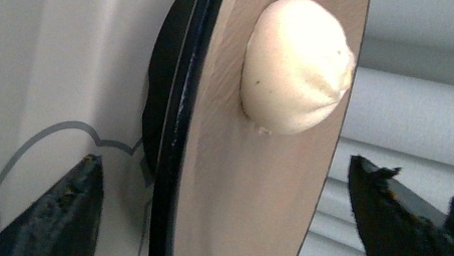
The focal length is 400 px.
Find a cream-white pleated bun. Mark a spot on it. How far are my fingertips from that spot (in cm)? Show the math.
Where the fingertips would meet: pixel (218, 168), depth ~ 10.0 cm
Cream-white pleated bun: pixel (299, 60), depth ~ 14.8 cm
Forward = object depth - fingertip depth = 14.8 - 10.0 = 4.8 cm
Right of the fingertips ~ 3.4 cm
Down from the fingertips ~ -2.9 cm
Total distance = sqrt(forward**2 + right**2 + down**2) = sqrt(4.8**2 + 3.4**2 + (-2.9)**2) = 6.6 cm
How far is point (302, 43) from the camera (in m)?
0.149
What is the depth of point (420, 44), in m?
0.334
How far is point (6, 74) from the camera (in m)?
0.094
